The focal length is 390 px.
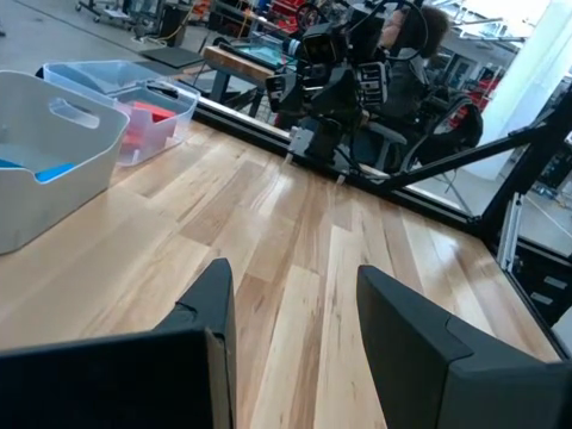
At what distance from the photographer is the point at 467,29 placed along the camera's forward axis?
3551 millimetres

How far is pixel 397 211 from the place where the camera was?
0.729 m

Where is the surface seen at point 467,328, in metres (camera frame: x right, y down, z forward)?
(0.032, 0.020, 0.067)

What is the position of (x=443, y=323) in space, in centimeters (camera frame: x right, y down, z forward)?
(2.9, 2.0, 6.9)

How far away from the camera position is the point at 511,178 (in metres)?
0.718

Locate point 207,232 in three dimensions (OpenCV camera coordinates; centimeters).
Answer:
(-8.7, 2.1, 43.5)

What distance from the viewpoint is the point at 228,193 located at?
53.5 centimetres

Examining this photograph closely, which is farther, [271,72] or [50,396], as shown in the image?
[271,72]

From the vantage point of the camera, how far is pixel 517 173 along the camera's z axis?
2.336 ft

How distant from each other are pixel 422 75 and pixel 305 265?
1.207 feet

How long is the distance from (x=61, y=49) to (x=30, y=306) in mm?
3772

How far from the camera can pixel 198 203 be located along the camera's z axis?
48.3 centimetres

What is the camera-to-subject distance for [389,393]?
80 mm

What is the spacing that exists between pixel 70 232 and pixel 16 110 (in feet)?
0.576

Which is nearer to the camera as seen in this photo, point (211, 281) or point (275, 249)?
point (211, 281)

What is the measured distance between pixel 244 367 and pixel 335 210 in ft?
1.211

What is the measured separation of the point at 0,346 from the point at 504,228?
2.514 ft

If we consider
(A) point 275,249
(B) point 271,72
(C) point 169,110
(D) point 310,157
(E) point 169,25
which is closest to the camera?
(A) point 275,249

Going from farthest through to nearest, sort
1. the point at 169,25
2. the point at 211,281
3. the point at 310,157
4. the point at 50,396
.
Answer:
the point at 169,25
the point at 310,157
the point at 211,281
the point at 50,396

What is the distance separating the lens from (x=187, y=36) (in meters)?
4.286

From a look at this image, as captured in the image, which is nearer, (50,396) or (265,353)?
(50,396)

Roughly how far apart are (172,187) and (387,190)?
0.440 meters

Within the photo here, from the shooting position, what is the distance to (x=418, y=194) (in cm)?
78.5
